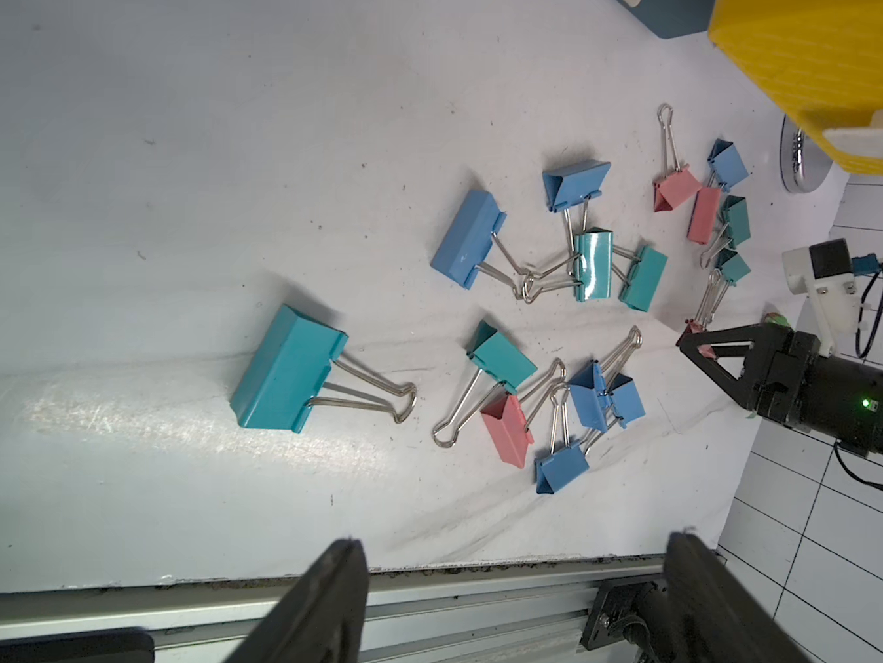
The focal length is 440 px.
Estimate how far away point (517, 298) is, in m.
0.312
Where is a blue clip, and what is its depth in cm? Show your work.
Position in the image: (479, 218)
Edge pixels: (449, 277), (493, 196)
Size in pixels = sqrt((493 - 449)^2 + (277 - 196)^2) = 92 px
Physical size ≈ 5.2 cm
Distance from the camera = focal length * physical size / size in pixels = 440 * 5.2 / 92 = 24.9 cm
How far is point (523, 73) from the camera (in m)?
0.277
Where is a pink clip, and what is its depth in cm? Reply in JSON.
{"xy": [501, 414], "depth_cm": 30.8}
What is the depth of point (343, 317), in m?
0.236
